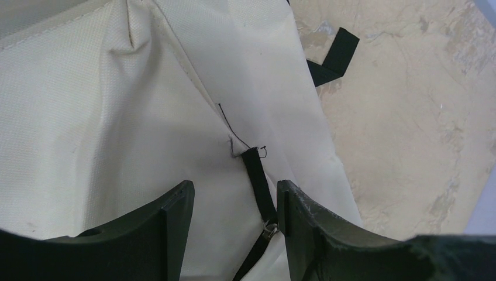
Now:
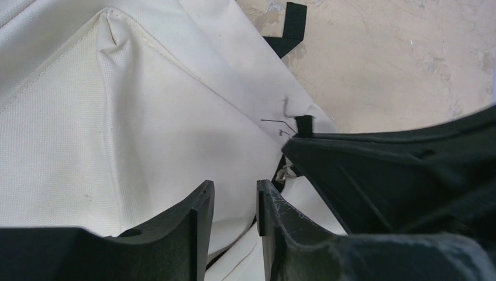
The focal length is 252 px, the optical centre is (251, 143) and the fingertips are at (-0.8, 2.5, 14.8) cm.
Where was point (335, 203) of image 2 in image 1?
out of view
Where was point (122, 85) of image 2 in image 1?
[124, 102]
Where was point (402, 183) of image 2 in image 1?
out of view
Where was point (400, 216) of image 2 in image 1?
out of view
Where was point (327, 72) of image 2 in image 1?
[353, 115]
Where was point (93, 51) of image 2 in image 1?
[97, 43]
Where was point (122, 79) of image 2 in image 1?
[126, 94]
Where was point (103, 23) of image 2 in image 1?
[120, 9]
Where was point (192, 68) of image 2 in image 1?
[212, 89]
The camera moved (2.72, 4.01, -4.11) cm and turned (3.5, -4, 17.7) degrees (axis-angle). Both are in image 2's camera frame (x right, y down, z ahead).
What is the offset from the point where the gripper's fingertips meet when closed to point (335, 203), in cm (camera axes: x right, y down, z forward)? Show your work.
Match in image 1: out of view, so can't triangulate
Depth ≈ 15.6 cm
Right of the camera = (x − centre x) × depth ÷ focal length = (335 − 251) × 15.6 ÷ 252 = 5.2 cm
Down from the camera = (y − centre y) × depth ÷ focal length = (203 − 143) × 15.6 ÷ 252 = 3.7 cm
From the fingertips = (right, down, depth) − fingertips = (5.2, 3.7, 15.6) − (-0.8, 2.5, 14.8) = (6.0, 1.2, 0.8) cm
Would closing now pinch that exact spot? no
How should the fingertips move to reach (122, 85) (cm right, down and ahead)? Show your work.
Match in image 1: (124, 102)
Lens distortion: small
Without the rotation = (124, 102) rotated by (-3.5, 4, -17.7) degrees = (142, 155)
Parallax in y = 155 − 85 = 70 px
Pixels from centre = 155 − 143 = 12 px
Depth = (focal length × move down − pixels from centre × move ahead) ÷ parallax = (252 × 4.01 − 12 × (-4.11)) ÷ 70 = (1010.52 − (-49.32)) ÷ 70 = 1059.84 ÷ 70 = 15.1 cm
Right of the camera = (x − centre x) × depth ÷ focal length = (122 − 251) × 15.1 ÷ 252 = -7.7 cm
Down from the camera = (y − centre y) × depth ÷ focal length = (85 − 143) × 15.1 ÷ 252 = -3.5 cm
From the fingertips = (right, down, depth) − fingertips = (-7.7, -3.5, 15.1) − (-0.8, 2.5, 14.8) = (-6.9, -6.0, 0.3) cm
Would closing now pinch that exact spot? no
